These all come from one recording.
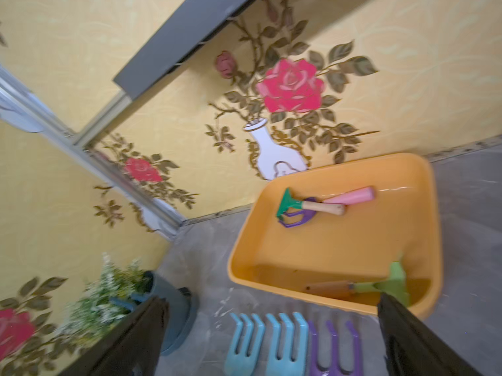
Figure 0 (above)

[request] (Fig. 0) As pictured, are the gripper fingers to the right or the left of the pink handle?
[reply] Left
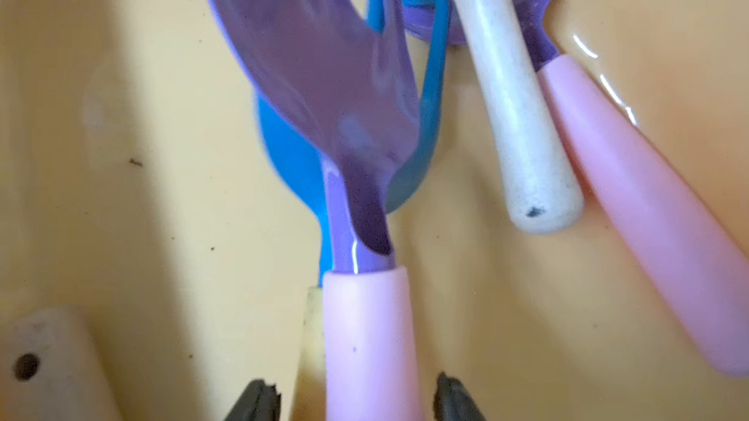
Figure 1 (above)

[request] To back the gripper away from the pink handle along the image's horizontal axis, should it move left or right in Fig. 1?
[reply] Left
